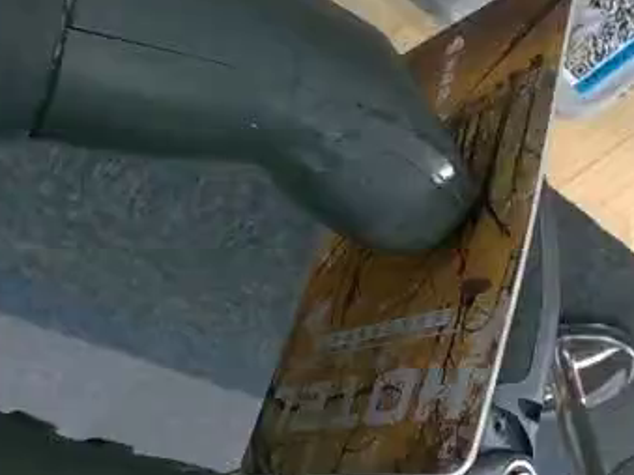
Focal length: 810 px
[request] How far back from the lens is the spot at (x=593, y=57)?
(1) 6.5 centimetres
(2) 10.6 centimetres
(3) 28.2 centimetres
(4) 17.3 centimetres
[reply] 4
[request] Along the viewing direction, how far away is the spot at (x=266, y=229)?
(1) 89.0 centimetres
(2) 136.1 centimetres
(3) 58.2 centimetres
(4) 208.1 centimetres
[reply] 2
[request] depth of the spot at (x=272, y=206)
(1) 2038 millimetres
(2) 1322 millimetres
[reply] 2
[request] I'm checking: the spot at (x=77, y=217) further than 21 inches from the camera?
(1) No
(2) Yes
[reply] 2
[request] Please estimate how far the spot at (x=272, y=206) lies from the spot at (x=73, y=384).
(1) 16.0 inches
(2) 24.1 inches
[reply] 2
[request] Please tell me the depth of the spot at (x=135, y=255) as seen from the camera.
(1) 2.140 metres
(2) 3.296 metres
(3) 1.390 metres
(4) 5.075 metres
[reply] 3
